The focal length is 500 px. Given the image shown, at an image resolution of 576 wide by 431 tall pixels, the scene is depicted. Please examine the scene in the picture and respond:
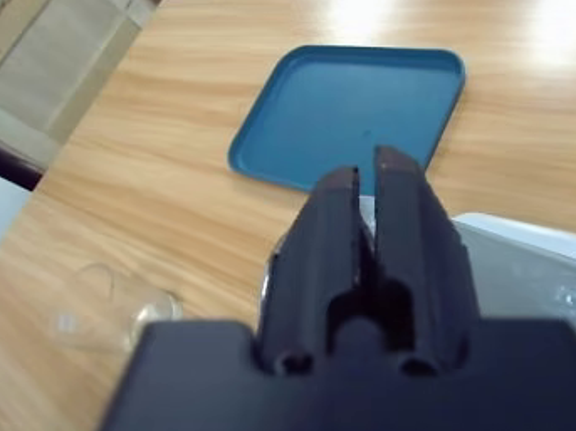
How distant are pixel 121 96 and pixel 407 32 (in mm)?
446

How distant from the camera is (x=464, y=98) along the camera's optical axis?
419 mm

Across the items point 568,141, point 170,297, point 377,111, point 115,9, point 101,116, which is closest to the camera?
point 568,141

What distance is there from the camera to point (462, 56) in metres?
0.44

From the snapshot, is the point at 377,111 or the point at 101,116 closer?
the point at 377,111

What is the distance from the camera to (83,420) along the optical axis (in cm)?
50.9

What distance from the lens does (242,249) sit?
0.49 meters

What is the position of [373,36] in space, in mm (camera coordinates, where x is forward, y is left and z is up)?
(516, -90, 190)

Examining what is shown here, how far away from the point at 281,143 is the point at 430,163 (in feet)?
0.56

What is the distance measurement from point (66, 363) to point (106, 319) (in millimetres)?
63

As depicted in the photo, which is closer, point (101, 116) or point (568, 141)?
point (568, 141)

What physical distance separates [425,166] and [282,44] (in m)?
0.28

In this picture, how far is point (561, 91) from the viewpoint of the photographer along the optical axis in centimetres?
36.7

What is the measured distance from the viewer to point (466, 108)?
1.354 feet

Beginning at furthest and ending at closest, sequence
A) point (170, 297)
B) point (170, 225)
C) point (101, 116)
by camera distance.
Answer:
point (101, 116), point (170, 225), point (170, 297)

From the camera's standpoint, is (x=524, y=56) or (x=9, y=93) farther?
(x=9, y=93)

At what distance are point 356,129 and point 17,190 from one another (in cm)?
58.8

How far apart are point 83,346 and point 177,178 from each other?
20.1cm

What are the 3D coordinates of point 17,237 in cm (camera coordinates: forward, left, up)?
(73.9, 36.5, -2.9)

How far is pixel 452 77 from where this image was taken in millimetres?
434

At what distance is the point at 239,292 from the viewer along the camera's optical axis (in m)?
0.47

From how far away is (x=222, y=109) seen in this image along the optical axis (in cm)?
60.8

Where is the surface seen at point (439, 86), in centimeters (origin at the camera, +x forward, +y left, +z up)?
(43.7, -13.7, 11.8)
